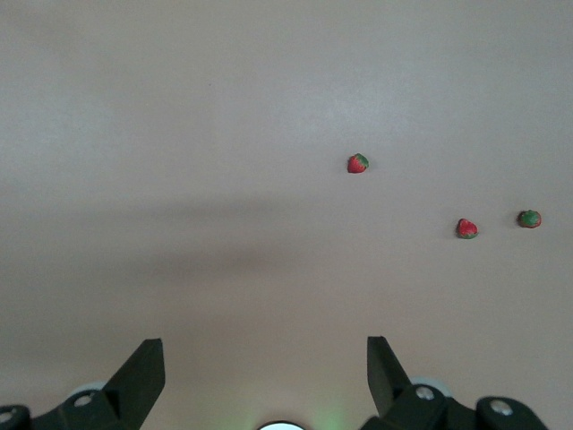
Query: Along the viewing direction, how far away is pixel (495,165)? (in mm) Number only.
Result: 615
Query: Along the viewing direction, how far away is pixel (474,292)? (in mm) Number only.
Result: 663
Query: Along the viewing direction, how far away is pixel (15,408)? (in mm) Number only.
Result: 100
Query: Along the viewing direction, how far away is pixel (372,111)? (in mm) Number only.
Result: 600
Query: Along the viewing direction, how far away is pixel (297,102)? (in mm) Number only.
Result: 601
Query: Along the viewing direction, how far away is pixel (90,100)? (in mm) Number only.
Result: 607
